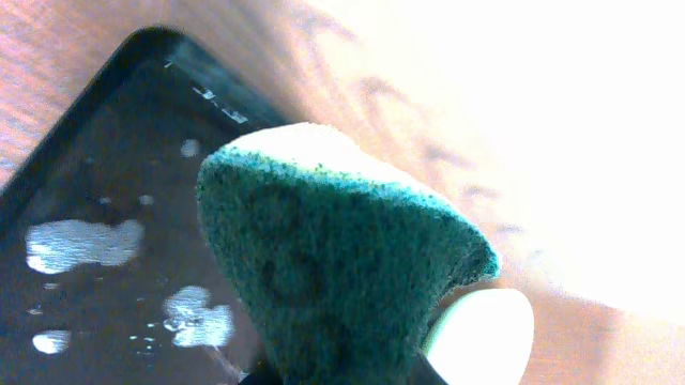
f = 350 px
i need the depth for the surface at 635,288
Close to 32.9 inches.
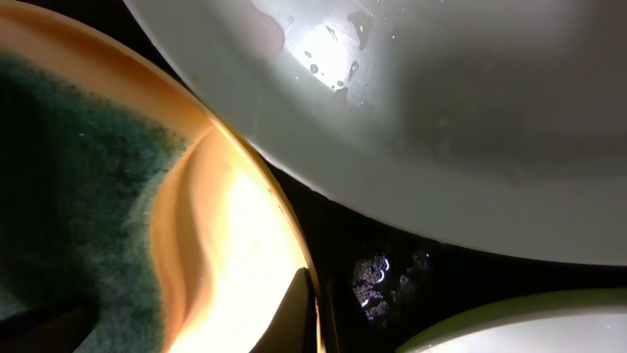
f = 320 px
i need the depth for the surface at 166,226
Close to 3.8 inches.
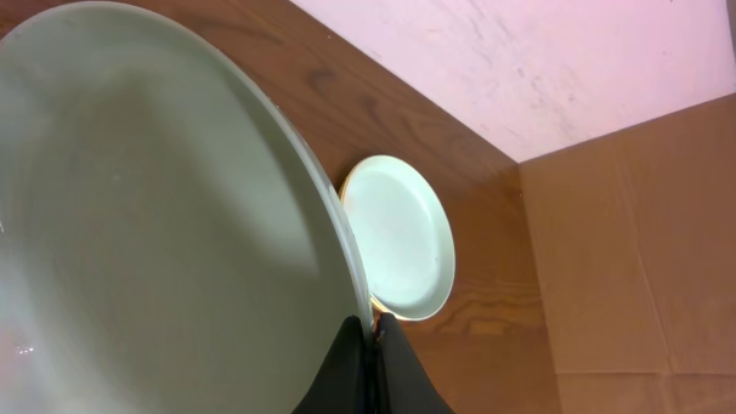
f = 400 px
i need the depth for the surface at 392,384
Close to 2.5 inches.
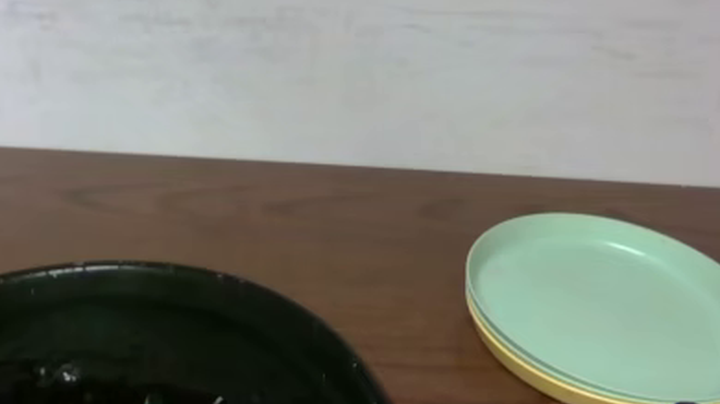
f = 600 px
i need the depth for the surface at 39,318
Close to 15.0 inches.
